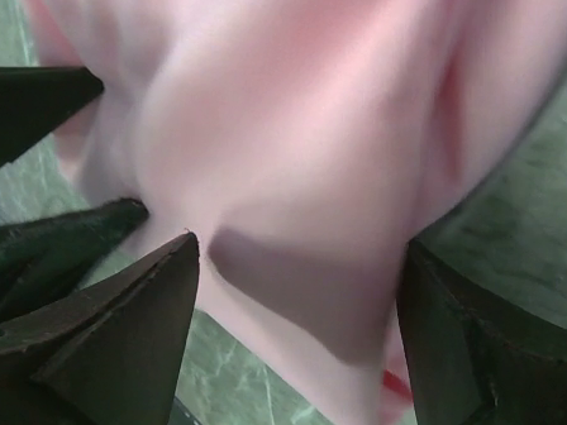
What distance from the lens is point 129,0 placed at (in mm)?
174

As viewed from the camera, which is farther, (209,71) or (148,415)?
(209,71)

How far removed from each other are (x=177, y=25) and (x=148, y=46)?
0.081ft

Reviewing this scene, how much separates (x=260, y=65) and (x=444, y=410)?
0.310ft

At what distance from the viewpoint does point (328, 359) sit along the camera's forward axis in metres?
0.155

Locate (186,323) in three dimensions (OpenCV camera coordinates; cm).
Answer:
(-2.6, 3.0, 13.8)

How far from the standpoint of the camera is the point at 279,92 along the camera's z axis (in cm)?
13.3

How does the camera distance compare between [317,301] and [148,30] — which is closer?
[317,301]

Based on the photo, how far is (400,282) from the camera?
134 mm

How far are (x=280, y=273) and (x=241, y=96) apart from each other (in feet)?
0.176

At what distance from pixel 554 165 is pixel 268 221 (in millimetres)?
77

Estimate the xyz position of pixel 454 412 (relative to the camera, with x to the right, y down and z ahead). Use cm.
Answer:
(2.9, 3.4, 8.5)

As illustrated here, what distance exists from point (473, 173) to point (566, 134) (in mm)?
23

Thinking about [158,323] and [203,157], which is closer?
[158,323]

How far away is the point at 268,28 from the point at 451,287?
7.8cm

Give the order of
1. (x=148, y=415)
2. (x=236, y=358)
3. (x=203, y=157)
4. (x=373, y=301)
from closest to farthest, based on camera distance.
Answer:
(x=148, y=415)
(x=373, y=301)
(x=203, y=157)
(x=236, y=358)

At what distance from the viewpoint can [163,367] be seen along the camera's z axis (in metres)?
0.119

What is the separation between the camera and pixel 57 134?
26.9cm

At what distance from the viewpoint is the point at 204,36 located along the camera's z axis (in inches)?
5.62

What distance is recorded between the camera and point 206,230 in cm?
17.2

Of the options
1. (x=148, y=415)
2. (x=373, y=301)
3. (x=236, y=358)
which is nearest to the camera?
(x=148, y=415)

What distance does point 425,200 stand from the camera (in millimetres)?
125

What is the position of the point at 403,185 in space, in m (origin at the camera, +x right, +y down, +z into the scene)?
(0.029, -0.007, 0.119)
